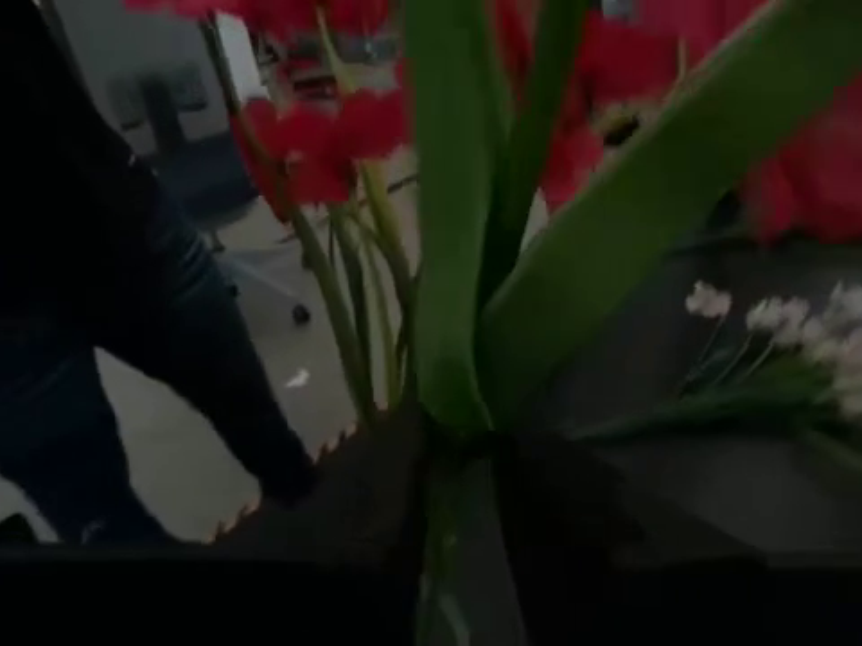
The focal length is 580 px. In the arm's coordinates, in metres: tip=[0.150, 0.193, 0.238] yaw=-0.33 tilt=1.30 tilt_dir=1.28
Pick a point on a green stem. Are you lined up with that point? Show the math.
Green stem: pixel (448, 305)
Going straight down, the gripper lands at: (464, 425)
Error right in the image: about 0.000 m
Error up in the image: about -0.001 m
Image right, in the arm's axes = (cos(yaw), sin(yaw)) = (cos(-0.33), sin(-0.33)) = (0.946, -0.324)
Image up, in the arm's axes = (-sin(yaw), cos(yaw)) = (0.324, 0.946)
Move = error right * image right + error up * image up = 0.000 * (0.946, -0.324) + (-0.001) * (0.324, 0.946) = (0.000, -0.001) m
New position = tip + move = (0.150, 0.193) + (0.000, -0.001) = (0.150, 0.192) m
Length of the move = sqrt(0.000^2 + (-0.001)^2) = 0.001 m
Lined up (within 0.02 m)? 0.001 < 0.02, so yes
